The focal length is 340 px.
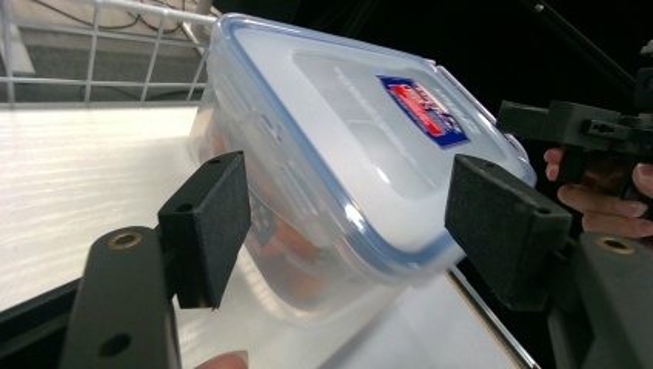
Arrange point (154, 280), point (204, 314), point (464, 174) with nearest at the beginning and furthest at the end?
point (154, 280) → point (464, 174) → point (204, 314)

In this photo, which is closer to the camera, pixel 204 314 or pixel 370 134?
pixel 370 134

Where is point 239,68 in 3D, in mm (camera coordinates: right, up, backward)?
(-31, 41, -118)

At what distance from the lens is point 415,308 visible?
0.47 m

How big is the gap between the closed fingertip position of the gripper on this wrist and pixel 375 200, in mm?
15

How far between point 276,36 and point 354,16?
1.50 m

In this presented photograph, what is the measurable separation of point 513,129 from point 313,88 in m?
0.19

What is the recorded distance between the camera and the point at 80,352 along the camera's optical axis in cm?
4.7

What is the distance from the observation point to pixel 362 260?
0.10m

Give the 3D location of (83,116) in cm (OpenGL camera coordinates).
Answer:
(-27.6, 7.8, -37.7)

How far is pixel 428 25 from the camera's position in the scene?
4.159 ft

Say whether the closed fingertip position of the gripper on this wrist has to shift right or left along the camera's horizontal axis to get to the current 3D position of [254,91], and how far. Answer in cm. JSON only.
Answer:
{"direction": "left", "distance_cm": 3.0}

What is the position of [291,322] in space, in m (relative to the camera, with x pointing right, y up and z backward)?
(-0.036, -0.144, -0.349)

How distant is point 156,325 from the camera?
0.169 ft

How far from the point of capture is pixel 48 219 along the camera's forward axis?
11.58 inches

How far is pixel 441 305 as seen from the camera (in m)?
0.51

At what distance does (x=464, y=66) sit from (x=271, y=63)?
1241 mm

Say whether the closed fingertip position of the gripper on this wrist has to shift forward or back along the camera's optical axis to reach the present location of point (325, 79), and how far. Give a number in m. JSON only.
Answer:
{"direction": "forward", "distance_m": 0.035}

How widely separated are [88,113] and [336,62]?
1.173ft

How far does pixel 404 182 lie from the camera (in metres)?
0.12

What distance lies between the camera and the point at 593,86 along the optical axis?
93.9cm

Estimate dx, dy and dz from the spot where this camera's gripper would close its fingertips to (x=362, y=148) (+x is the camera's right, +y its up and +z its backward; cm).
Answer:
(0.9, 0.9, -1.6)

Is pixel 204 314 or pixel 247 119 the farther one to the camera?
pixel 204 314

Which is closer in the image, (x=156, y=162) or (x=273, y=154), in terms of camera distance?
(x=273, y=154)

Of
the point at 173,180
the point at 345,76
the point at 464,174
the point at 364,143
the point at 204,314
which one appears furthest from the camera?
the point at 173,180

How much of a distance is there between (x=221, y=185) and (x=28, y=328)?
4.6 centimetres
